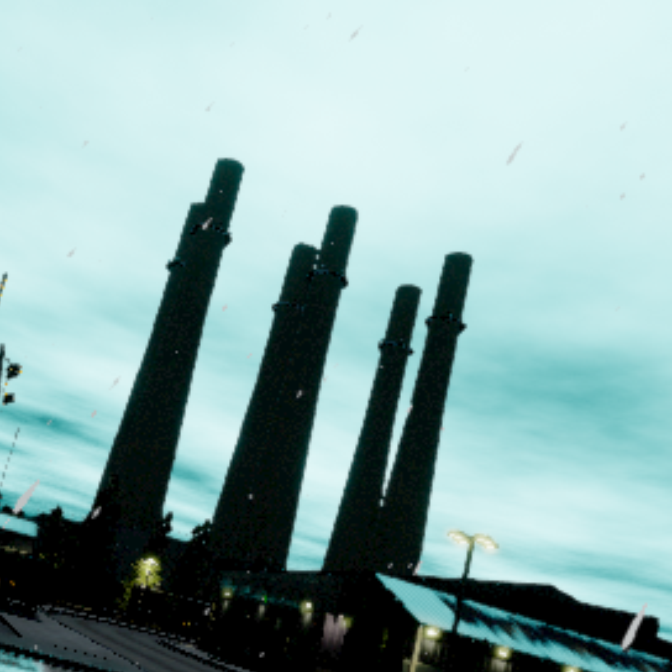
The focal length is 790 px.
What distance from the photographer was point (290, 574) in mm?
57293

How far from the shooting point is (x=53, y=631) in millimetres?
38557

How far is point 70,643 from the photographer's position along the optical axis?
33.4 metres

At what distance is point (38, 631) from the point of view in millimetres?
35497

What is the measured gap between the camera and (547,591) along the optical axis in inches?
2010
